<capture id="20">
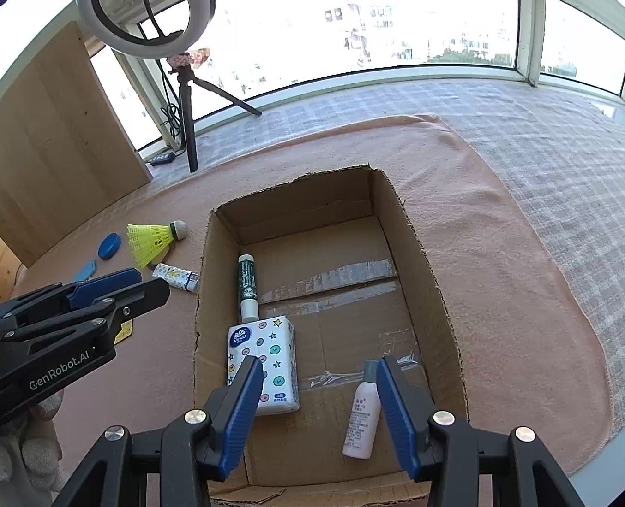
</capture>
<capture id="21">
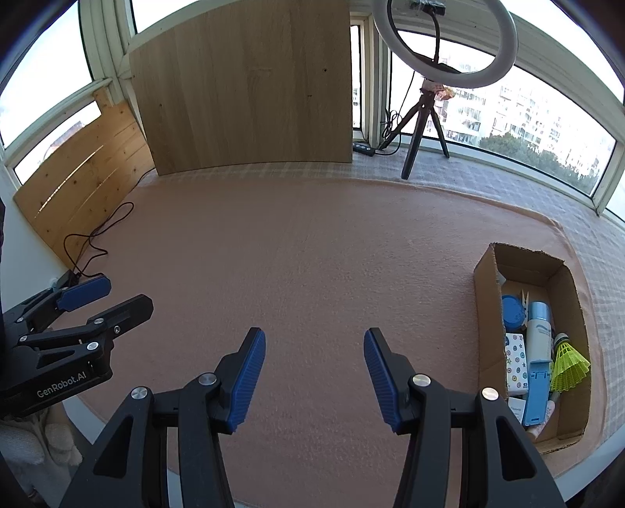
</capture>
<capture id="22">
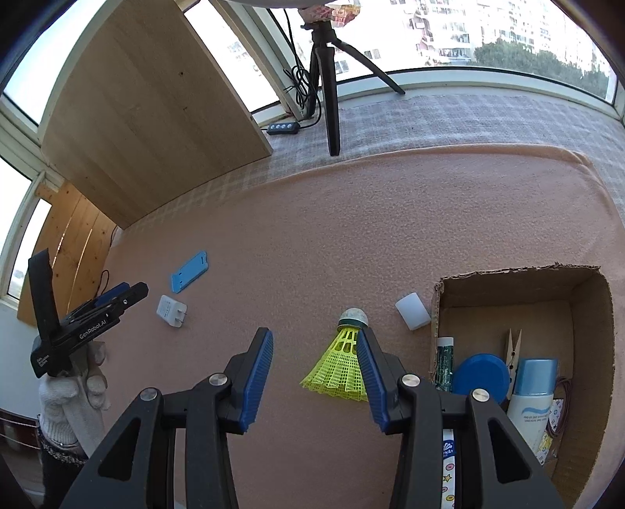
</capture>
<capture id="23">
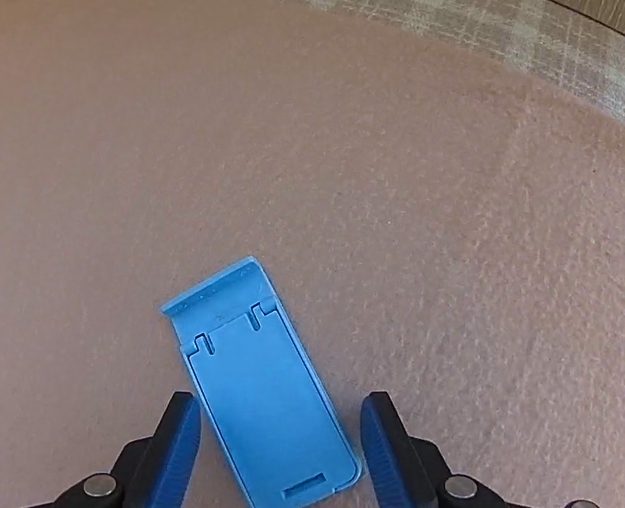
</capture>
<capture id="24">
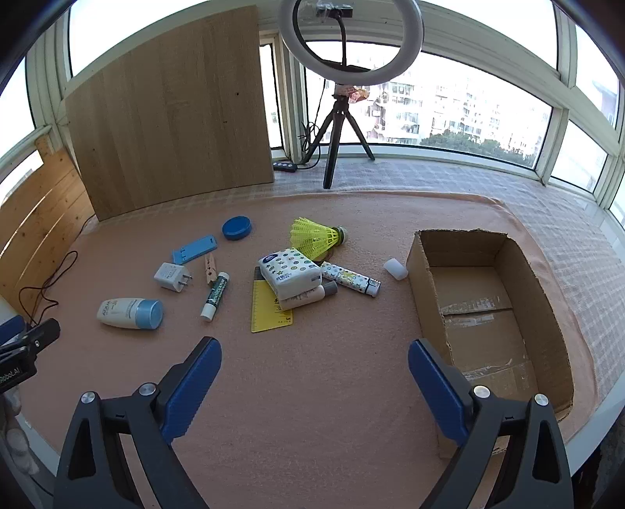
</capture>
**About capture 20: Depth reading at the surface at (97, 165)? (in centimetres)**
43.0 centimetres, roughly.

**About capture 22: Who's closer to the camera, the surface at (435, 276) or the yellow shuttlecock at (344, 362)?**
It's the yellow shuttlecock at (344, 362).

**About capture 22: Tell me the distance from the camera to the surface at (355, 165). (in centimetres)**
It's 28.3 centimetres away.

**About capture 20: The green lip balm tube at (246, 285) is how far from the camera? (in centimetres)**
I'd estimate 25.1 centimetres.

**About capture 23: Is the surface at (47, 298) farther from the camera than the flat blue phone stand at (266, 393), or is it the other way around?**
The surface at (47, 298) is the farther one.

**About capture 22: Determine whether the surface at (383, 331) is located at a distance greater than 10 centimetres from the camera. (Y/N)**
Y

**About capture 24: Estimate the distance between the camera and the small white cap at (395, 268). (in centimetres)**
Estimated at 30.4 centimetres.

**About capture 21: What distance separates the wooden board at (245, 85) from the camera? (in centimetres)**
37.3 centimetres or so.

